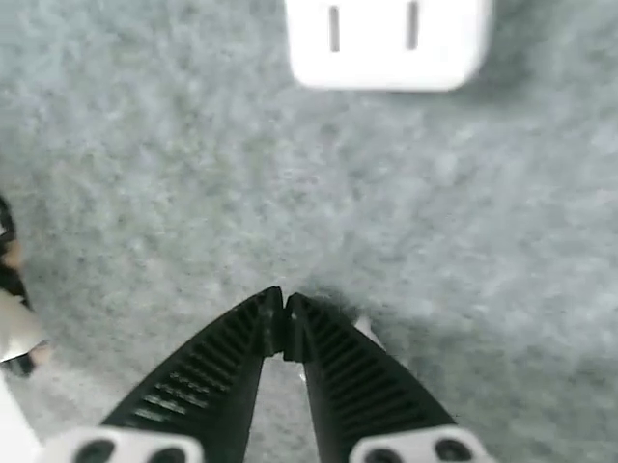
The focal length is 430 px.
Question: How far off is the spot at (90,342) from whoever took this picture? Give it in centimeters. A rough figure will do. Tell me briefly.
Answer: Along the camera's viewing axis, the spot at (90,342) is 19 cm out.

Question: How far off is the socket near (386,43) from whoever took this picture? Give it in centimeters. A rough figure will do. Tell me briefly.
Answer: Along the camera's viewing axis, the socket near (386,43) is 6 cm out.

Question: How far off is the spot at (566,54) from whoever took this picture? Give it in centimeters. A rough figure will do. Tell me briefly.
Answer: Along the camera's viewing axis, the spot at (566,54) is 7 cm out.

